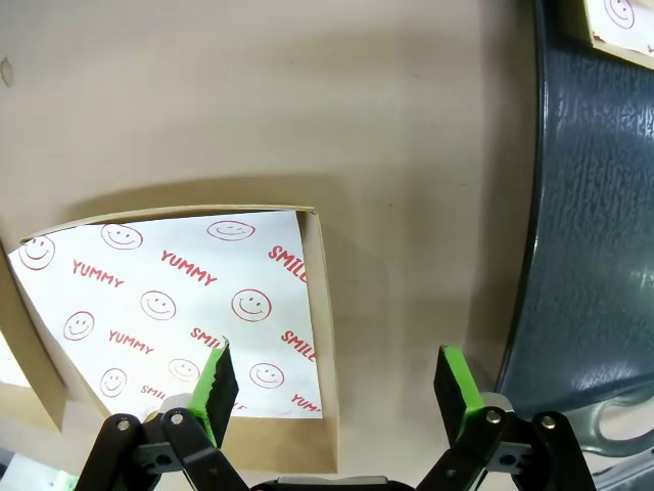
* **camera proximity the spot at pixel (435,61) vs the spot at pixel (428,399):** The spot at pixel (435,61).
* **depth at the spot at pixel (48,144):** 5.0 inches.
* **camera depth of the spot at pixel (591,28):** 2.9 inches.
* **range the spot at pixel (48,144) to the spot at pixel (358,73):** 5.4 inches.
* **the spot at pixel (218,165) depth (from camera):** 5.2 inches.
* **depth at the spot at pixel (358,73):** 4.6 inches.
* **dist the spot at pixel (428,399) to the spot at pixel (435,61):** 6.3 inches.
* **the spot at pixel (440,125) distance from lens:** 4.9 inches.
